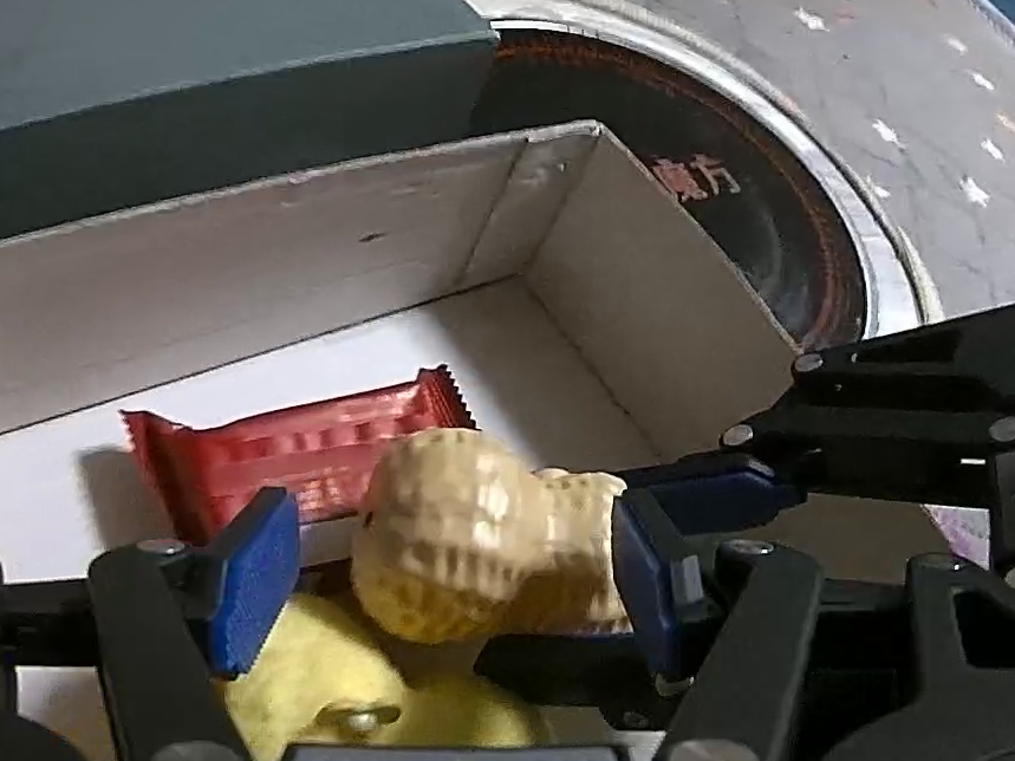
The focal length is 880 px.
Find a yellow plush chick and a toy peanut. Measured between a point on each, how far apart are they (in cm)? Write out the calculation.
Yellow plush chick: at (319, 691), depth ≈ 14.6 cm
Toy peanut: at (438, 538), depth ≈ 15.7 cm
Gap across the image ≈ 3.5 cm
Depth gap = 15.7 − 14.6 = 1.1 cm
Distance = √(gap across the image² + depth gap²) = √(3.5² + 1.1²) = 3.7 cm
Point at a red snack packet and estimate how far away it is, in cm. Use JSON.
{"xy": [297, 461], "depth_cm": 19.9}
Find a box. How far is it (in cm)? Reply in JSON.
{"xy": [249, 291], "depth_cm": 22.4}
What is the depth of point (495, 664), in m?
0.163
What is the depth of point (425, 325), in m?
0.274
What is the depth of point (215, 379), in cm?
23.9
